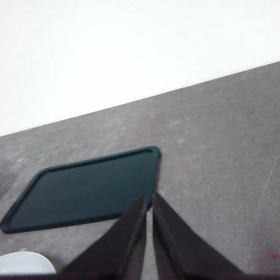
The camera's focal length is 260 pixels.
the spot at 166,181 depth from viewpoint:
398mm
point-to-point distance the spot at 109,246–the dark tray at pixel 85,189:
385mm
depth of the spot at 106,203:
396mm
